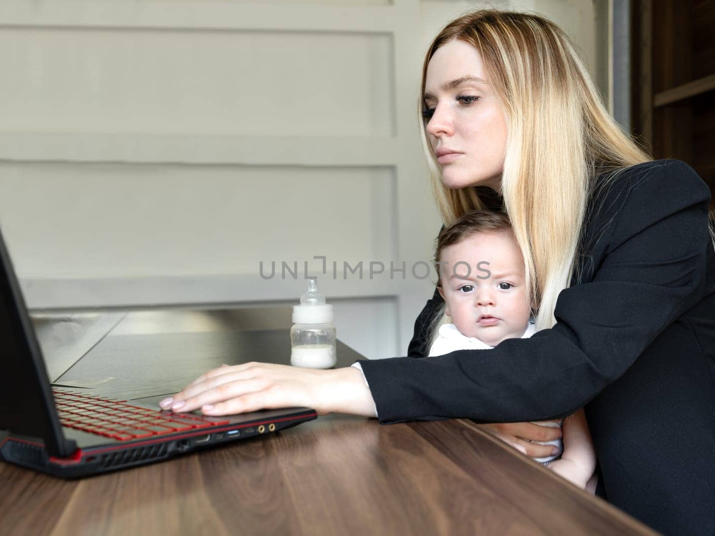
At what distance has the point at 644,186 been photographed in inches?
40.3

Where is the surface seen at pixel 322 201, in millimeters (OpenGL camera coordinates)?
(-121, 233, -2480)

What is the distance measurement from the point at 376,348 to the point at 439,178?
1.11 meters

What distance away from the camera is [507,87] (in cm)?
126

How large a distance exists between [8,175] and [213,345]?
131 centimetres

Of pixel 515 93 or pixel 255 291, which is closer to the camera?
pixel 515 93

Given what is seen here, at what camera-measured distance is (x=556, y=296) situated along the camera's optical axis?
112 cm

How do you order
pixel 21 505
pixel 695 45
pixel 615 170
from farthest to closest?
pixel 695 45 → pixel 615 170 → pixel 21 505

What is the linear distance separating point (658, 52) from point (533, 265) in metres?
1.49

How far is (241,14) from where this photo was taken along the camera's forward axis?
2.38 m

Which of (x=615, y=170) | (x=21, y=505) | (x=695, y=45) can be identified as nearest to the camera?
(x=21, y=505)

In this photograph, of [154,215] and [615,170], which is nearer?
[615,170]

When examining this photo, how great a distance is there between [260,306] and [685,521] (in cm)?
138

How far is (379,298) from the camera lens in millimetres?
2542

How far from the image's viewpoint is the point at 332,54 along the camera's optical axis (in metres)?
2.46

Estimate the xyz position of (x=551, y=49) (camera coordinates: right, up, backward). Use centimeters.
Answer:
(35, 39, -126)

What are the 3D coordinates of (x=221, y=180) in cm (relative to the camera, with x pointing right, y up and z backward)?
(-46, 30, -243)

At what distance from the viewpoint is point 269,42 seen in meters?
2.44

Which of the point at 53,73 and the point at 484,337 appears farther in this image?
the point at 53,73

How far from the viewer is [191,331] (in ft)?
5.76

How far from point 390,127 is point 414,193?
0.81 ft

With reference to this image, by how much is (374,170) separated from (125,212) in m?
0.86

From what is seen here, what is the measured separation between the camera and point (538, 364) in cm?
84
